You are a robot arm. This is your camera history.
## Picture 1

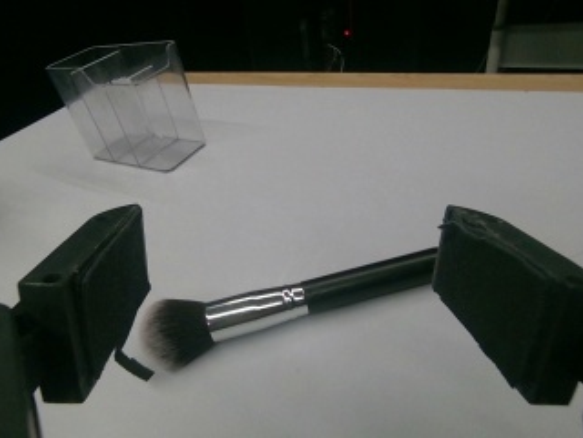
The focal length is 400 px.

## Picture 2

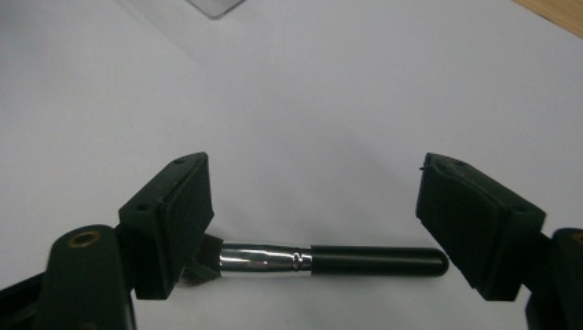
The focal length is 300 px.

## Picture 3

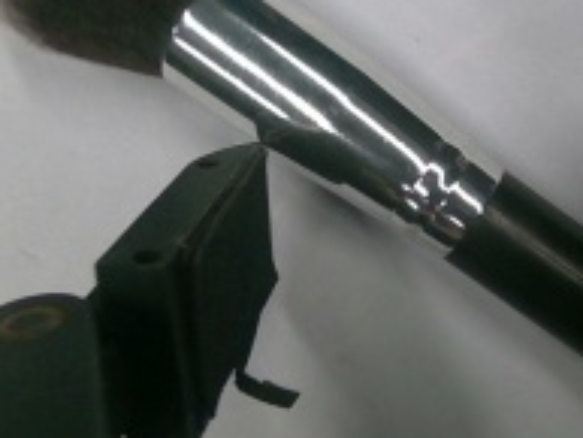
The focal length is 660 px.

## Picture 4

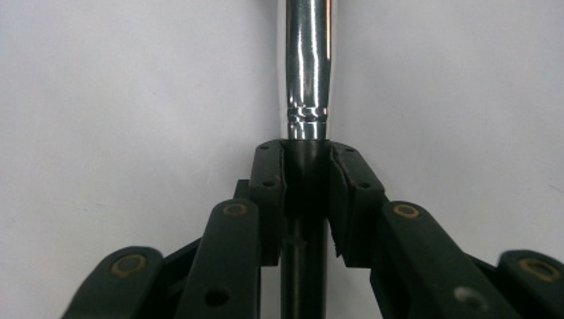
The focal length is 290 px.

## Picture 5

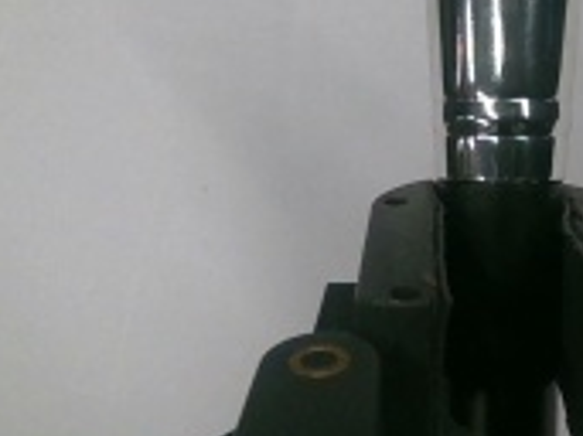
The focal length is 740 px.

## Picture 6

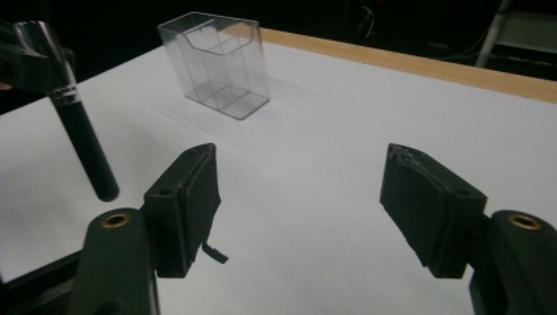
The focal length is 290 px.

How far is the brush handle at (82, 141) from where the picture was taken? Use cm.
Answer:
19.9
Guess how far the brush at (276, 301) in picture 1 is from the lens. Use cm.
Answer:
20.1
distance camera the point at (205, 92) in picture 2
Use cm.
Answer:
22.7
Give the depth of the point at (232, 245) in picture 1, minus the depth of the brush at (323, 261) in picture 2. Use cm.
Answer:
9.8
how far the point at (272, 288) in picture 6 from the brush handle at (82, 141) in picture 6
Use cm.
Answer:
16.9
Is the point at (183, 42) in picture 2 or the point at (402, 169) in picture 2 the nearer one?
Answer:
point at (402, 169) in picture 2
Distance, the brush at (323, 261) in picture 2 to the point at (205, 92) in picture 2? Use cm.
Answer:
15.0
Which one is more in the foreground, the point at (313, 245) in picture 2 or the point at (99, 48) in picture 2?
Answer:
point at (313, 245) in picture 2
